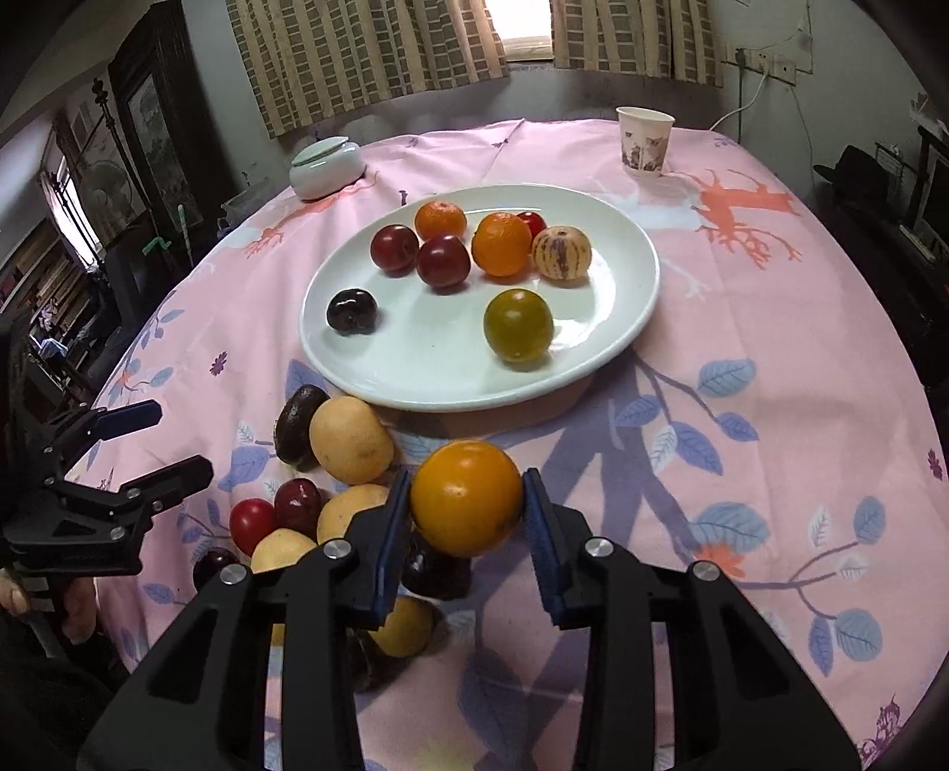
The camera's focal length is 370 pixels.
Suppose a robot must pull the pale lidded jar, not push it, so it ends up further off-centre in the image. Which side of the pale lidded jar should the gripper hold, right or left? left
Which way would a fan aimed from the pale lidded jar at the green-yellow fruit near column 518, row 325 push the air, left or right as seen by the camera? right
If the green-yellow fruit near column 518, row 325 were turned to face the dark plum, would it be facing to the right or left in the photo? left
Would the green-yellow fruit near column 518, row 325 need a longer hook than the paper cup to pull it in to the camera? no
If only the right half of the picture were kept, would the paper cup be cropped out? no
